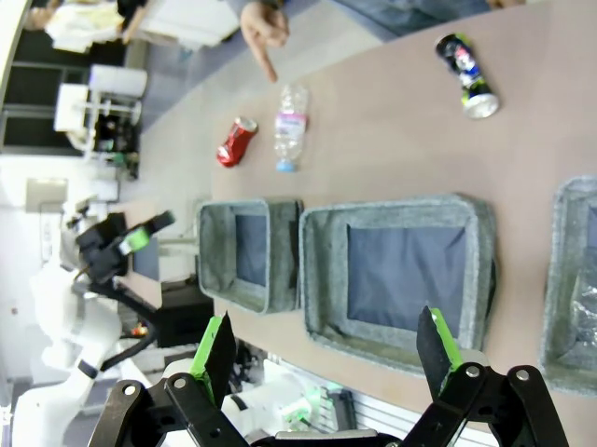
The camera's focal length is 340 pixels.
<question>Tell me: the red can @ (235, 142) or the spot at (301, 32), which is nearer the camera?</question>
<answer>red can @ (235, 142)</answer>
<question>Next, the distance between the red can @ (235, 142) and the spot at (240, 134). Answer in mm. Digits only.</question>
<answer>23</answer>
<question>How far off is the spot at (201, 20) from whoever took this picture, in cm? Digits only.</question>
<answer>228.3</answer>
